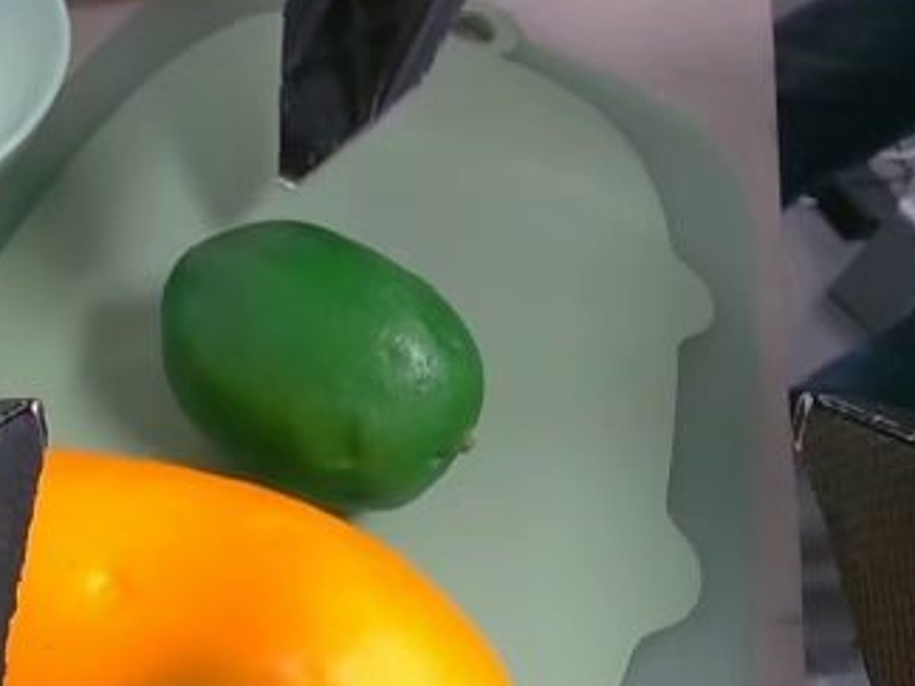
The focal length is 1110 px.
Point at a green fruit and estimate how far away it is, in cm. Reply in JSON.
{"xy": [314, 359], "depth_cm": 19.0}
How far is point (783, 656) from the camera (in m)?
0.210
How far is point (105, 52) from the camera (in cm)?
29.7
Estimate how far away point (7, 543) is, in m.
0.090
